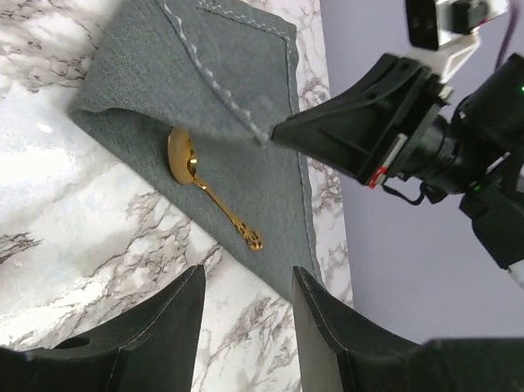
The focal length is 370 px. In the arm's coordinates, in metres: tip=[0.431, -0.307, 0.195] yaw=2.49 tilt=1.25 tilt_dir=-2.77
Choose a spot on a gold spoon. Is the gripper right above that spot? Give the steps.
Gold spoon: pixel (181, 148)
Going straight down, the gripper lands at: (37, 265)
Offset right in the image ≈ 0.105 m
Offset up in the image ≈ 0.100 m
Image right, in the arm's axes = (cos(yaw), sin(yaw)) = (cos(2.49), sin(2.49)) = (-0.795, 0.606)
Image up, in the arm's axes = (-sin(yaw), cos(yaw)) = (-0.606, -0.795)
Move = offset right × image right + offset up × image up = 0.105 × (-0.795, 0.606) + 0.100 × (-0.606, -0.795) = (-0.144, -0.016) m
New position = tip + move = (0.431, -0.307) + (-0.144, -0.016) = (0.287, -0.323) m
Length of the move = √((-0.144)² + (-0.016)²) = 0.145 m
Lined up (within 0.02 m)? 0.145 ≥ 0.02, so no
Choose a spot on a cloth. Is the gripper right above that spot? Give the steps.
Cloth: pixel (203, 67)
Going straight down, the gripper lands at: (37, 265)
Offset right in the image ≈ 0.138 m
Offset up in the image ≈ 0.191 m
Image right, in the arm's axes = (cos(yaw), sin(yaw)) = (cos(2.49), sin(2.49)) = (-0.795, 0.606)
Image up, in the arm's axes = (-sin(yaw), cos(yaw)) = (-0.606, -0.795)
Move = offset right × image right + offset up × image up = 0.138 × (-0.795, 0.606) + 0.191 × (-0.606, -0.795) = (-0.225, -0.068) m
New position = tip + move = (0.431, -0.307) + (-0.225, -0.068) = (0.206, -0.375) m
Length of the move = √((-0.225)² + (-0.068)²) = 0.235 m
Lined up (within 0.02 m)? 0.235 ≥ 0.02, so no
